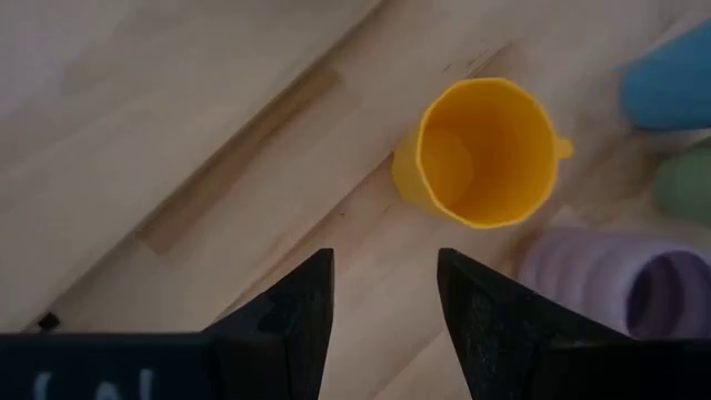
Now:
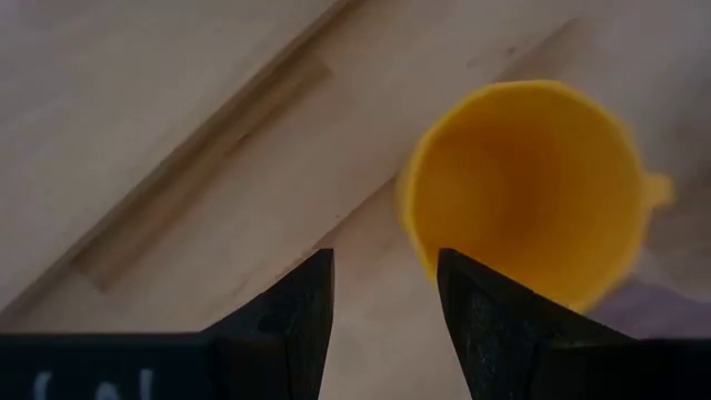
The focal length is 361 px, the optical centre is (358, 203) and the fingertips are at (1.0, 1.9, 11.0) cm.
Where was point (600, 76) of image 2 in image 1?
[533, 79]
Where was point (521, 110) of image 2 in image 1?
[482, 99]
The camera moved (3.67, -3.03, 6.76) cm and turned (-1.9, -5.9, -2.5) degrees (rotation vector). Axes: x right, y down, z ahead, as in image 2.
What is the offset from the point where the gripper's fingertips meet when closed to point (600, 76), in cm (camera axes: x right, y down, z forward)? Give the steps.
Same point in image 1: (533, 79)
Lens distortion: small, but the parallax is too slight for a reliable depth
Depth ≈ 22.4 cm
Right of the camera ≈ 15.2 cm
Down from the camera ≈ -8.0 cm
Offset = (right, down, depth) − fingertips = (15.2, -8.0, 22.4) − (1.0, 1.9, 11.0) = (14.2, -9.9, 11.4) cm
Between the fingers? no
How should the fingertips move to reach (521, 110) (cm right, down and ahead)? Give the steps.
Same point in image 1: (482, 99)
Lens distortion: small
Without the rotation = (482, 99) rotated by (1.9, 5.9, 2.5) degrees = (532, 88)
Shift in y = 88 − 110 = -22 px
Pixels from centre = 88 − 203 = -115 px
Depth = (focal length × move down − pixels from centre × move ahead) / shift = (361 × (-3.03) − (-115) × 6.76) / (-22) = (-1093.83 − (-777.4)) / (-22) = -316.43 / (-22) = 14.4 cm
Right of the camera = (x − centre x) × depth / focal length = (521 − 358) × 14.4 / 361 = 6.5 cm
Down from the camera = (y − centre y) × depth / focal length = (110 − 203) × 14.4 / 361 = -3.7 cm
Offset = (right, down, depth) − fingertips = (6.5, -3.7, 14.4) − (1.0, 1.9, 11.0) = (5.5, -5.6, 3.4) cm
Between the fingers? no
